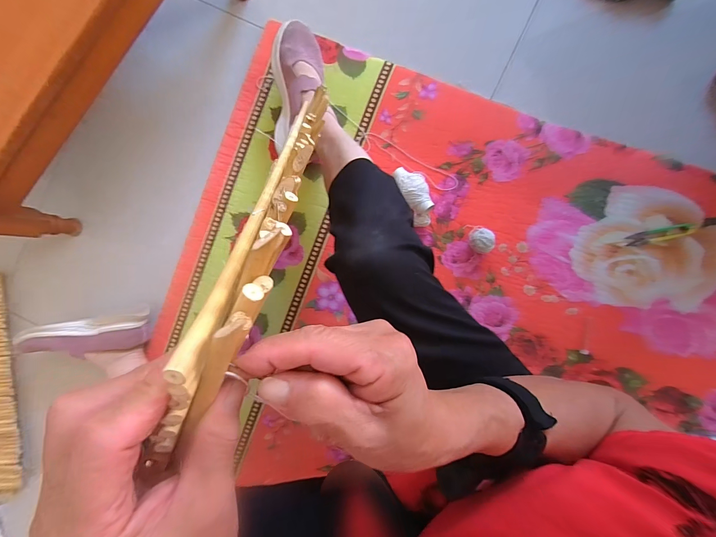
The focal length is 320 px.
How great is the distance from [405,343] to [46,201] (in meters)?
0.927

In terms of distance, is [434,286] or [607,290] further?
[607,290]

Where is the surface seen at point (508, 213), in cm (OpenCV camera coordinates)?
(32.9, -12.0, 69.2)

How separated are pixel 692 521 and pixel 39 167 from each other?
0.902m

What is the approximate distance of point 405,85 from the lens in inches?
25.96

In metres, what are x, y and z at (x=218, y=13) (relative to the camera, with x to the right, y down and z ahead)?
(-0.300, -0.551, 0.683)

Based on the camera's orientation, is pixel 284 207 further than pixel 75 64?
No

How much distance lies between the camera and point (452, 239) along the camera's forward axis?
68.4 cm

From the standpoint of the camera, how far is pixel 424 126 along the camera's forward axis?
69.0 centimetres

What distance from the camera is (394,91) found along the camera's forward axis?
0.663 meters

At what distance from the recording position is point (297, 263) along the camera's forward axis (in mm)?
686

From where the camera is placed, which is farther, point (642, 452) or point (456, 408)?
point (642, 452)

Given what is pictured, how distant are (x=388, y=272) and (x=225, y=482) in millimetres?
207

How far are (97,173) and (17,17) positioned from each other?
0.305 m

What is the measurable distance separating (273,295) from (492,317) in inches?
18.93

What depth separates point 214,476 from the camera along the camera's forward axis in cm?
15.4

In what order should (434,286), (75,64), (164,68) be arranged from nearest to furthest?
(434,286), (75,64), (164,68)

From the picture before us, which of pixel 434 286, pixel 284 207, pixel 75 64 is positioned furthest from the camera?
pixel 75 64

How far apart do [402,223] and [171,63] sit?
708 mm

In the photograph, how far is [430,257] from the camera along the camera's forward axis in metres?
0.359

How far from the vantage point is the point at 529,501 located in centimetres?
23.6

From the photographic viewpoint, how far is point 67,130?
21.96 inches

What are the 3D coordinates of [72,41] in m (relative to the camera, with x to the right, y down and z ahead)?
(-0.426, -0.339, 0.473)
